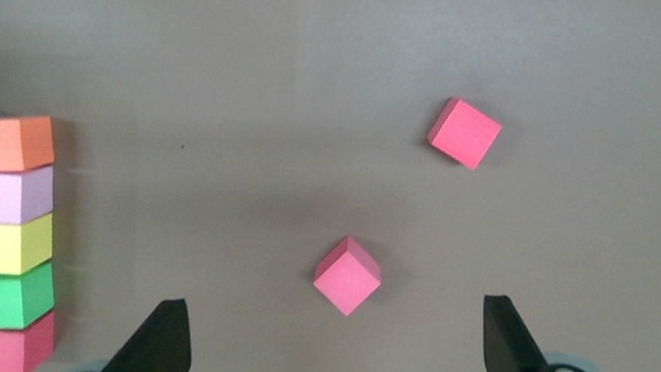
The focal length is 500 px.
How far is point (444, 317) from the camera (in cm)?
66.7
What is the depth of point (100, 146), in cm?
64.5
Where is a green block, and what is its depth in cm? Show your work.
Position in the image: (9, 302)
Edges: (9, 275), (19, 328)
Span in pixels = √((19 − 9)² + (328 − 275)²) = 54 px
True span ≈ 6.7 cm
Distance from the camera = focal length × true span ÷ span in pixels = 500 × 6.7 ÷ 54 = 62.0 cm
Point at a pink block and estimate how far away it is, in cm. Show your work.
Position in the image: (347, 277)
Edges: (326, 297), (368, 255)
Span in pixels = √((368 − 326)² + (297 − 255)²) = 59 px
True span ≈ 7.1 cm
Distance from the camera = focal length × true span ÷ span in pixels = 500 × 7.1 ÷ 59 = 60.2 cm
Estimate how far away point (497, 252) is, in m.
0.658
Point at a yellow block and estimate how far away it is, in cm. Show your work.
Position in the image: (3, 248)
Edges: (9, 224), (15, 274)
Span in pixels = √((15 − 9)² + (274 − 224)²) = 50 px
True span ≈ 6.2 cm
Distance from the camera = focal length × true span ÷ span in pixels = 500 × 6.2 ÷ 50 = 62.0 cm
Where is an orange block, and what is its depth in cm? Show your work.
Position in the image: (3, 145)
Edges: (8, 119), (12, 171)
Span in pixels = √((12 − 8)² + (171 − 119)²) = 52 px
True span ≈ 6.1 cm
Distance from the camera = focal length × true span ÷ span in pixels = 500 × 6.1 ÷ 52 = 58.7 cm
